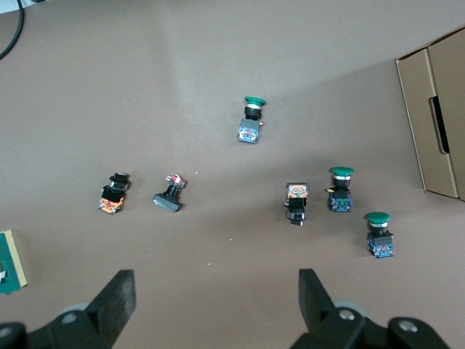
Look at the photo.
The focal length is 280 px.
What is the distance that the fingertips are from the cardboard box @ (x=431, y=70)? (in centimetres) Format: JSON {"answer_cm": 44.1}
